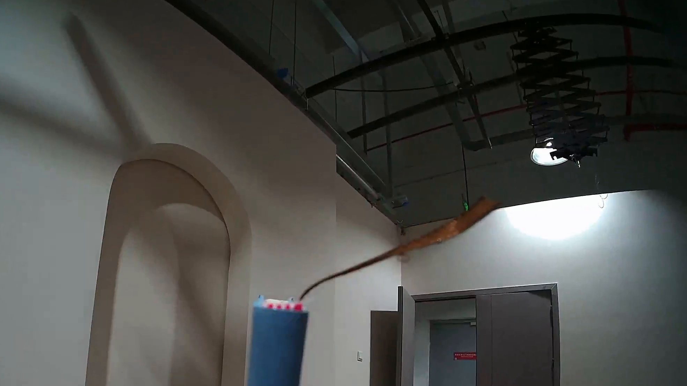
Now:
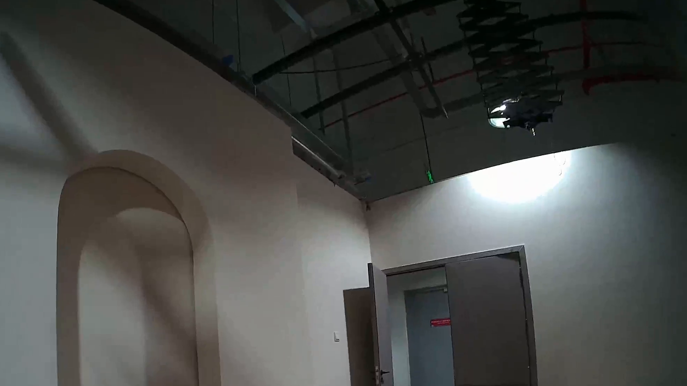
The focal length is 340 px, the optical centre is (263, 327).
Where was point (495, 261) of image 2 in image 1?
[526, 297]
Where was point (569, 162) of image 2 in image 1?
[606, 204]
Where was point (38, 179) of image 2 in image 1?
[94, 160]
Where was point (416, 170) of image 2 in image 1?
[453, 200]
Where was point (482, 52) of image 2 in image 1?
[532, 84]
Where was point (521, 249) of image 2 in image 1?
[554, 287]
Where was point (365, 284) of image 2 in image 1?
[393, 308]
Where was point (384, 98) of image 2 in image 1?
[427, 127]
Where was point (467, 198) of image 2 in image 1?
[502, 231]
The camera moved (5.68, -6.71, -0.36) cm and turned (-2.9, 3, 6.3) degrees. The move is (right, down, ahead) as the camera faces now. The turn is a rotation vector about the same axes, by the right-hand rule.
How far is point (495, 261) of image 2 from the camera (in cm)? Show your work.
Match in image 1: (526, 297)
Lens distortion: too large to triangulate
Depth by eye ≈ 310.7 cm
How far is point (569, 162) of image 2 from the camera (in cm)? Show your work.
Match in image 1: (606, 204)
Lens distortion: too large to triangulate
Depth by eye ≈ 265.9 cm
